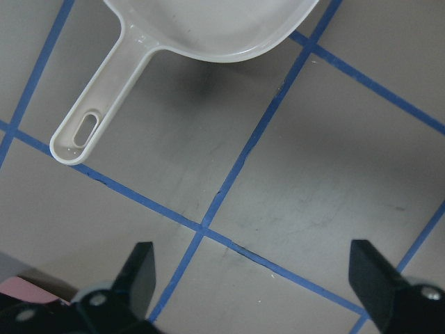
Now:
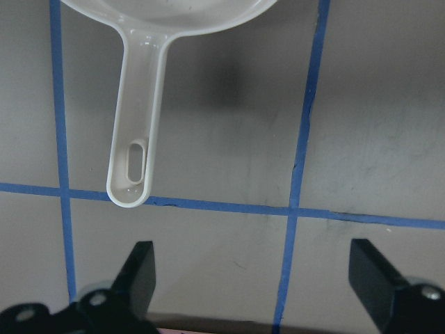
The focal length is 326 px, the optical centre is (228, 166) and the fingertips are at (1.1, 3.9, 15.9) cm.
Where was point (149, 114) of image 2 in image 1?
[115, 96]
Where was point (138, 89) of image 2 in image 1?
[116, 73]
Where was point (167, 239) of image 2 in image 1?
[84, 210]
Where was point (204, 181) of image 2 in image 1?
[138, 173]
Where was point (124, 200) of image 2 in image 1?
[61, 155]
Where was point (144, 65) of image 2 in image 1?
[130, 56]
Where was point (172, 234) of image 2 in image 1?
[91, 207]
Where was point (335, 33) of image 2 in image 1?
[290, 102]
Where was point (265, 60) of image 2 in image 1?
[229, 98]
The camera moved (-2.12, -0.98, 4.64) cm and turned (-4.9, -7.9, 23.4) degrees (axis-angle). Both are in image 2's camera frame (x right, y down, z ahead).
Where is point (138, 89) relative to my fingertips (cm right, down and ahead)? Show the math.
In image 1: (116, 73)
Lens distortion: small
With the camera's turn undone = (116, 73) rotated by (4.9, 7.9, -23.4) degrees = (129, 90)
Parallax in x = 129 - 138 = -9 px, too small to triangulate
Depth ≈ 23.7 cm
Right of the camera = (x - centre x) · depth / focal length = (138 - 228) · 23.7 / 326 = -6.5 cm
Down from the camera = (y - centre y) · depth / focal length = (89 - 166) · 23.7 / 326 = -5.6 cm
From the fingertips = (right, down, depth) - fingertips = (-6.5, -5.6, 23.7) - (1.1, 3.9, 15.9) = (-7.6, -9.5, 7.8) cm
Would closing now pinch that exact spot? no
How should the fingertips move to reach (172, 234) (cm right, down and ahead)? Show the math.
In image 1: (91, 207)
Lens distortion: small
With the camera's turn undone = (91, 207) rotated by (4.9, 7.9, -23.4) degrees = (162, 218)
Parallax in y = 218 - 234 = -16 px
Pixels from centre = 218 - 166 = 52 px
Depth = (focal length · move down - pixels from centre · move ahead) / parallax = (326 · (-0.98) - 52 · 4.64) / (-16) = (-319.48 - 241.28) / (-16) = -560.76 / (-16) = 35.0 cm
Right of the camera = (x - centre x) · depth / focal length = (172 - 228) · 35.0 / 326 = -6.0 cm
Down from the camera = (y - centre y) · depth / focal length = (234 - 166) · 35.0 / 326 = 7.3 cm
From the fingertips = (right, down, depth) - fingertips = (-6.0, 7.3, 35.0) - (1.1, 3.9, 15.9) = (-7.1, 3.4, 19.1) cm
Would closing now pinch that exact spot? no
